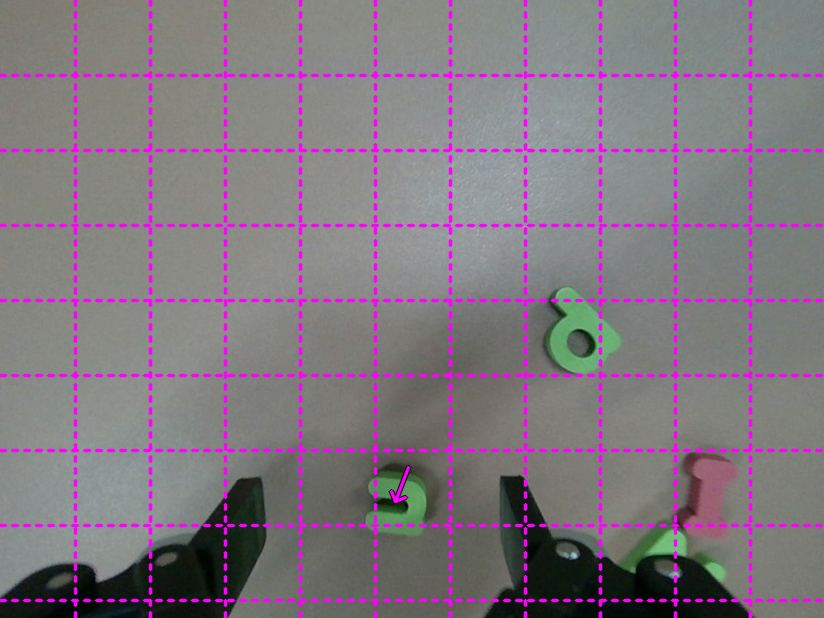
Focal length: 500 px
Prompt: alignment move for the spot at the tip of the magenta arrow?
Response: 3 mm right and 26 mm down

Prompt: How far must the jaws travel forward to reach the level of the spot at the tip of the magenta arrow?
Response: 44 mm

